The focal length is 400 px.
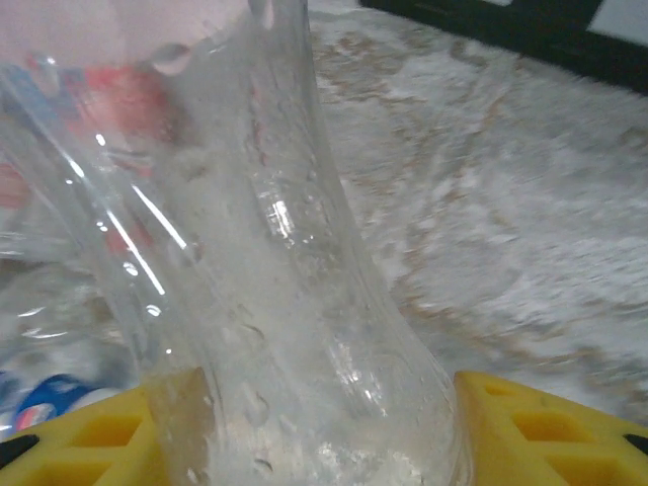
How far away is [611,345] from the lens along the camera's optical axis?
8.23 inches

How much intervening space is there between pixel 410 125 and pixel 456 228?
7.2cm

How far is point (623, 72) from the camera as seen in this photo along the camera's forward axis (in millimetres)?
201

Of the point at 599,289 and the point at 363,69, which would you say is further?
the point at 363,69

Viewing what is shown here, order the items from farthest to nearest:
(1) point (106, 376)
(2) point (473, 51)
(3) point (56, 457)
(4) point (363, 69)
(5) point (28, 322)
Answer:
(5) point (28, 322) → (1) point (106, 376) → (4) point (363, 69) → (2) point (473, 51) → (3) point (56, 457)

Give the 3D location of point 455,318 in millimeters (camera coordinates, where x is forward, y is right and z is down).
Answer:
(235, 77, 45)

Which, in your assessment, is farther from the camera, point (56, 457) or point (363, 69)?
point (363, 69)

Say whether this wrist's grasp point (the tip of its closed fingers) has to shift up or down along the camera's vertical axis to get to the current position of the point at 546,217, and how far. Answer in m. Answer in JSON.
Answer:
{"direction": "up", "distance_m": 0.050}

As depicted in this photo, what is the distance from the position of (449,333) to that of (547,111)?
0.14m

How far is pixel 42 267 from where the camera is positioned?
344 millimetres

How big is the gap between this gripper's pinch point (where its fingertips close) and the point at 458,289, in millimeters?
162

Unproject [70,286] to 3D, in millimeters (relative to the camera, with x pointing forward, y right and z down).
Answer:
(333, -217, 36)

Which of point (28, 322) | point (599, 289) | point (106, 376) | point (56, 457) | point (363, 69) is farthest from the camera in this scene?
point (28, 322)

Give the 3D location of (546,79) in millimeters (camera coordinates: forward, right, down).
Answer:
(227, 128, -95)

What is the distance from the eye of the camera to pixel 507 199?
9.05 inches

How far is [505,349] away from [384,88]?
17.8 centimetres

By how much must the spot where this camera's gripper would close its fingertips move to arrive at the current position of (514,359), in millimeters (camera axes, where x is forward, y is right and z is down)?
(130, 107, 31)

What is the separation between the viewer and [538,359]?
22.0 centimetres

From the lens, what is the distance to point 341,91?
26.7cm

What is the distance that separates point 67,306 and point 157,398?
315 mm

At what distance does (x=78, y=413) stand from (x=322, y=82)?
0.817ft

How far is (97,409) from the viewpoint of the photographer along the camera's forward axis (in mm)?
73

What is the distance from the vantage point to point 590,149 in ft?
0.71

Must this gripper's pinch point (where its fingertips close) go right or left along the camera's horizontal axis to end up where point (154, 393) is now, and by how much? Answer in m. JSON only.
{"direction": "left", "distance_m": 0.037}

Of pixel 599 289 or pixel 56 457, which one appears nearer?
pixel 56 457

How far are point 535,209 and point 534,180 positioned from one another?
1.6 centimetres

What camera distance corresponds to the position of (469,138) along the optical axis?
9.40 inches
